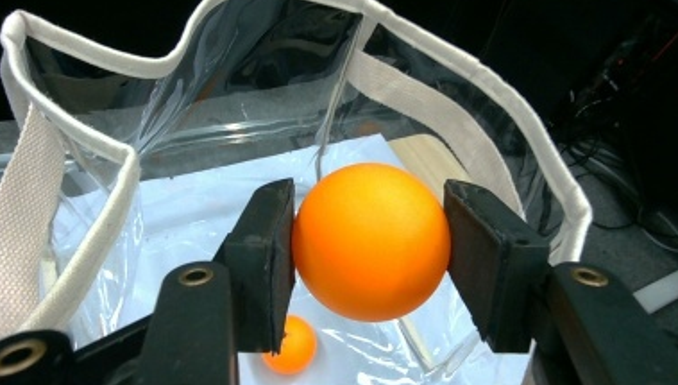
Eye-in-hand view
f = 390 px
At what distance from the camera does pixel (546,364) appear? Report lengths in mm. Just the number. 66
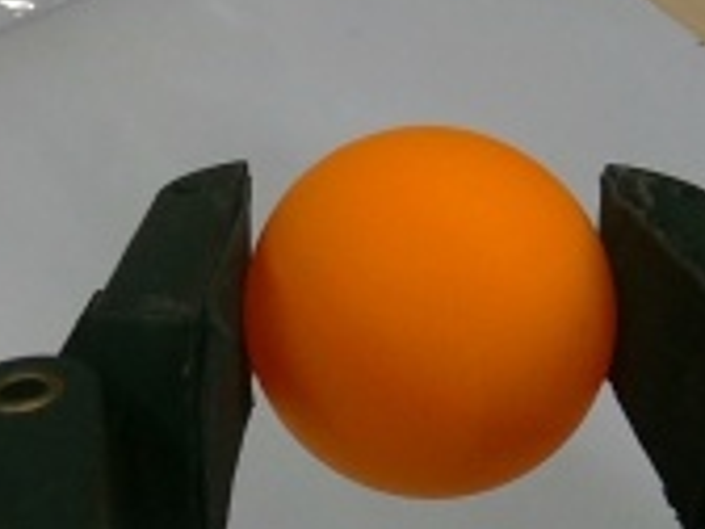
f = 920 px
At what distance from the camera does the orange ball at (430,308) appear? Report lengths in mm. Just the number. 77
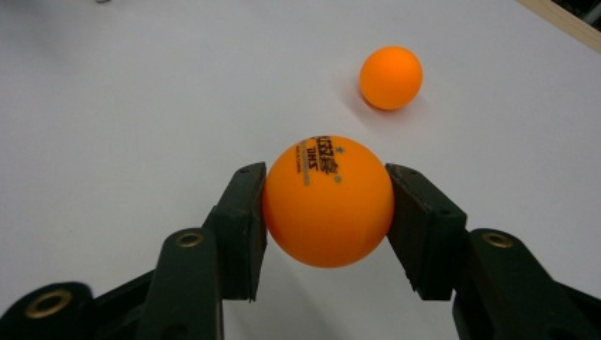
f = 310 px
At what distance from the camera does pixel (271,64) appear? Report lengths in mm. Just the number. 219
